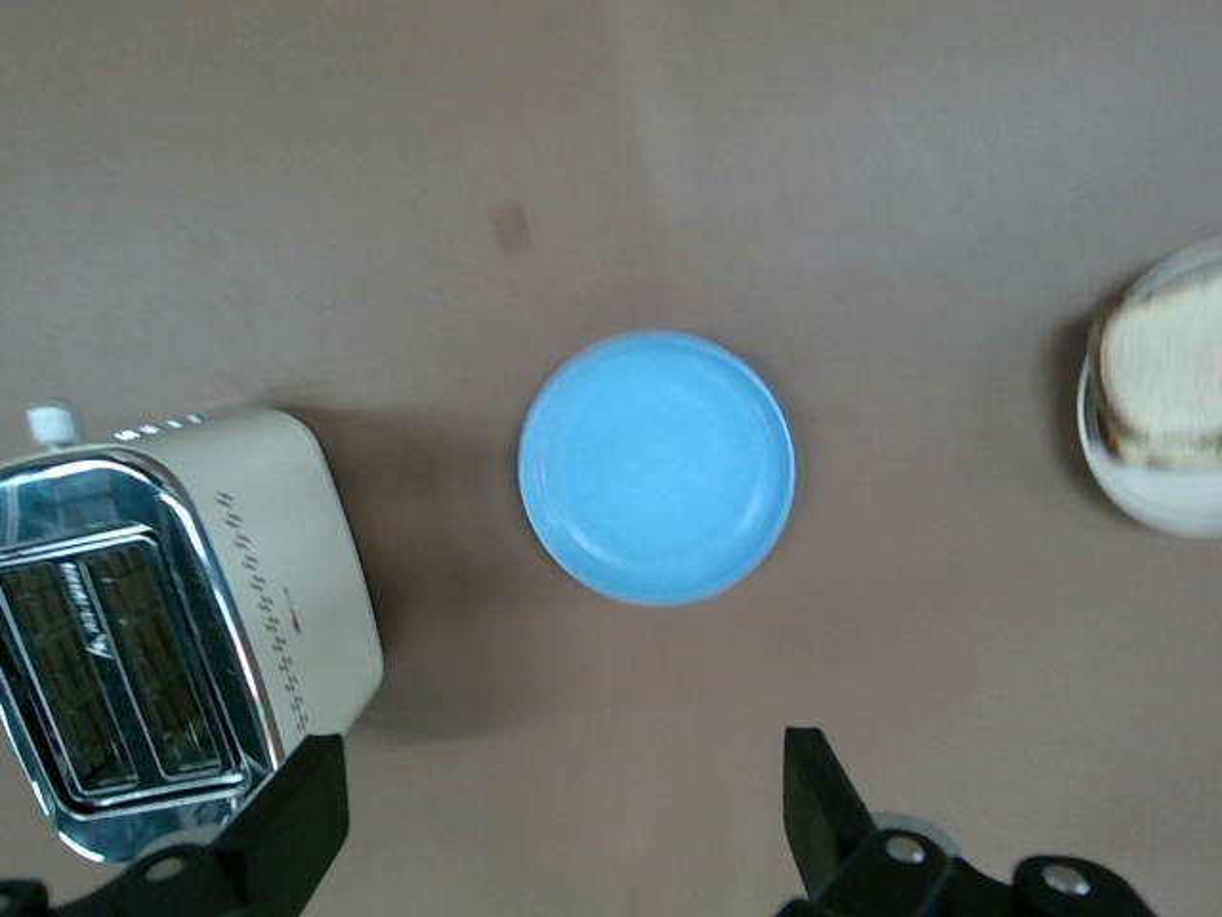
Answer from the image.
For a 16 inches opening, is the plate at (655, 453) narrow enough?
yes
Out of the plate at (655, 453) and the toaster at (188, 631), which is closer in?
the toaster
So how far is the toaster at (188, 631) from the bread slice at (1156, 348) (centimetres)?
64.4 centimetres
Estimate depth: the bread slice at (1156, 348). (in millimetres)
509 millimetres
